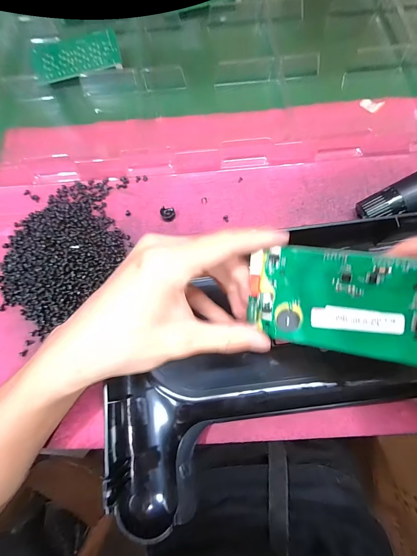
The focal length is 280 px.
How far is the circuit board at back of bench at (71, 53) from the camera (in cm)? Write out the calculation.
Edges: (33, 66), (119, 46)
True span ≈ 10.8 cm
Span in pixels = √((119 - 33)² + (66 - 46)²) = 88 px
Distance = focal length · true span / span in pixels = 280 · 10.8 / 88 = 34.4 cm
